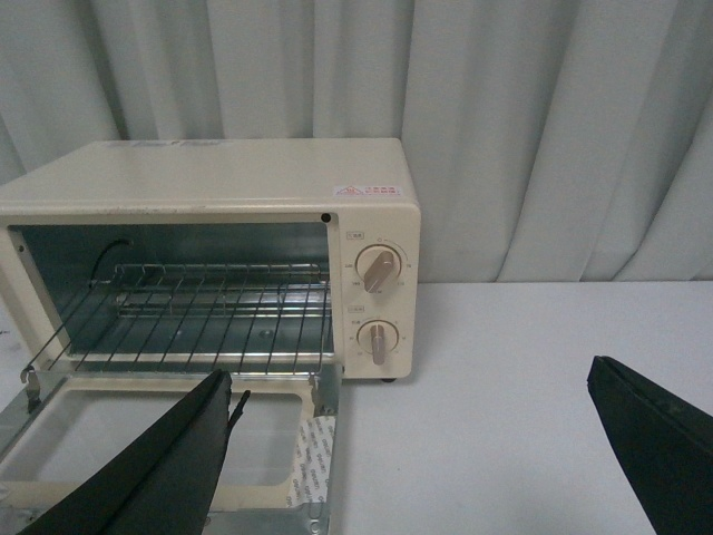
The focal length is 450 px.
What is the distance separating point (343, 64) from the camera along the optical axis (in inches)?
17.95

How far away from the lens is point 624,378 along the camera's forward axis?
3.49 inches

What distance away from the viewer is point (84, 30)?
45.2cm

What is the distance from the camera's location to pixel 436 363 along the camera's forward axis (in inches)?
19.06

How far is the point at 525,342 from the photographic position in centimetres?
51.3

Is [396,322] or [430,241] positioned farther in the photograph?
[430,241]

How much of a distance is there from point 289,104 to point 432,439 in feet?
1.220

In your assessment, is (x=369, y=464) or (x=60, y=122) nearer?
(x=369, y=464)

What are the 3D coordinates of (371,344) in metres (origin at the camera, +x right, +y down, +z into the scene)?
(0.013, 0.065, 0.397)

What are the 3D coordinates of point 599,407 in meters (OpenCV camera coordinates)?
(0.053, 0.030, 0.097)

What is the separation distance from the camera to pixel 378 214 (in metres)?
0.334

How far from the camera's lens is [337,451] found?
0.389 m

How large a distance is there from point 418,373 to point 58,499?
1.090 feet

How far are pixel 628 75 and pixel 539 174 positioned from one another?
124 mm

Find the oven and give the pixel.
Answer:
(224, 180)

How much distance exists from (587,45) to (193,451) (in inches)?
19.31

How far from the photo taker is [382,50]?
455mm

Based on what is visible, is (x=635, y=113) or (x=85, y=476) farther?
(x=635, y=113)
